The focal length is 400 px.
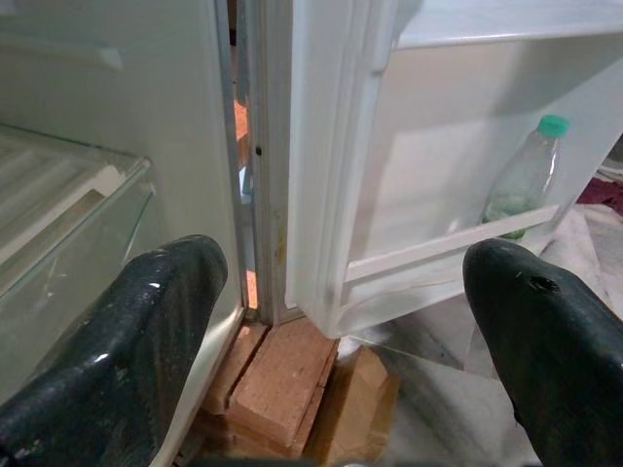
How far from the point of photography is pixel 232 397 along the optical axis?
52.5 centimetres

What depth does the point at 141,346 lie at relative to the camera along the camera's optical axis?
60mm

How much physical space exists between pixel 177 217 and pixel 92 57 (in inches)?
7.02

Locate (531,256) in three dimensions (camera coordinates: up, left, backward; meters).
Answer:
(-0.005, -0.046, -0.084)

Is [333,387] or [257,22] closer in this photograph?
[257,22]

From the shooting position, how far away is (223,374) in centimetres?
54.1

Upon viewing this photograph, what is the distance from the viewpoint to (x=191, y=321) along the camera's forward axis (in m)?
0.081

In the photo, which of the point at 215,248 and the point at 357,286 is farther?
the point at 357,286

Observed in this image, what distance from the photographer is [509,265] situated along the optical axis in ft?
0.272

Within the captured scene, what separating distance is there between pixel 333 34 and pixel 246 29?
0.078m

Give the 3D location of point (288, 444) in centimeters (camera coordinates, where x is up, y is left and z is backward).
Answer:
(-28.4, 3.6, -53.1)

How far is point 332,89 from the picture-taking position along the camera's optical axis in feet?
0.933

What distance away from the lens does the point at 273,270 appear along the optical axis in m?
0.483

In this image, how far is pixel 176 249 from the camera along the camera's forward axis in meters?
0.080

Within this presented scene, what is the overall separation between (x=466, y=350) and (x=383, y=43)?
762 millimetres

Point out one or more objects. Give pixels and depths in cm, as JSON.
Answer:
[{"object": "green cap", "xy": [553, 125], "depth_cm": 46.2}]

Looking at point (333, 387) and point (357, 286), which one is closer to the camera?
point (357, 286)

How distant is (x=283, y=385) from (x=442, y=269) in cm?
26.8
